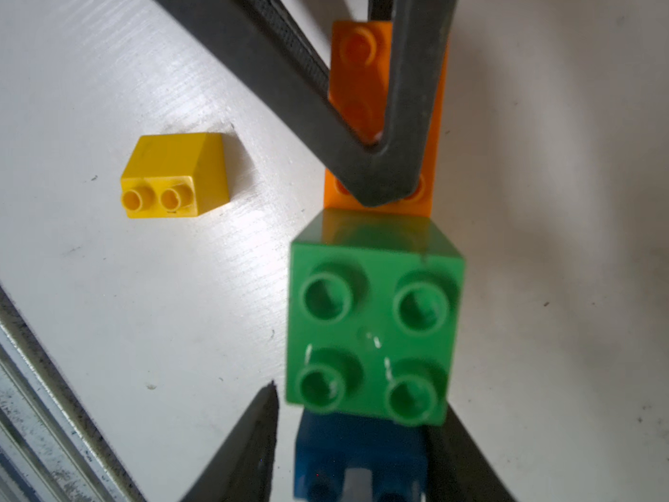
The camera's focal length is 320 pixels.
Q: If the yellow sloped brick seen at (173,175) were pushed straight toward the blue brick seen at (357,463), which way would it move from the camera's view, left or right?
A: right
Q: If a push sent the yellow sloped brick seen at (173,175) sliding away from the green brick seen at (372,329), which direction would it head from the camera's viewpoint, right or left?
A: left
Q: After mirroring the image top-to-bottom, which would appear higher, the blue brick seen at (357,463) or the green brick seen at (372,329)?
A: the blue brick
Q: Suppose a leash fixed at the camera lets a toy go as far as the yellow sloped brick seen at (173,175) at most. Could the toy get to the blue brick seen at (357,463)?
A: yes
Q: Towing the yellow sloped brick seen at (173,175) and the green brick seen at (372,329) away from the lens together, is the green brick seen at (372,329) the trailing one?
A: yes
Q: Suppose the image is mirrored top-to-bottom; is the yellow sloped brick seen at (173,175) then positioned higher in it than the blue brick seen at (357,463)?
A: no
